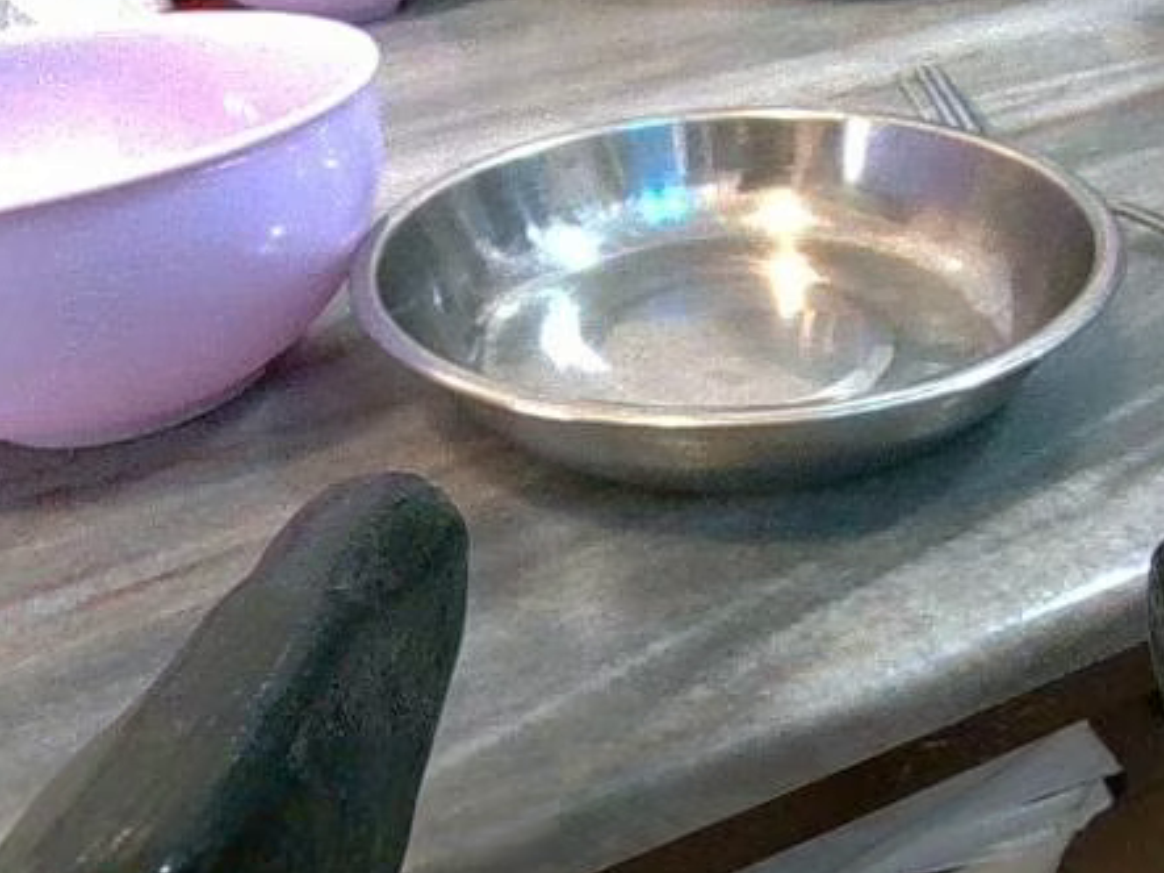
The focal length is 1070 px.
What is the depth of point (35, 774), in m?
0.15
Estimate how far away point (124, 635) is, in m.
0.17
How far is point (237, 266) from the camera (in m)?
0.20
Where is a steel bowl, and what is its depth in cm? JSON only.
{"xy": [744, 274], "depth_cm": 25.7}
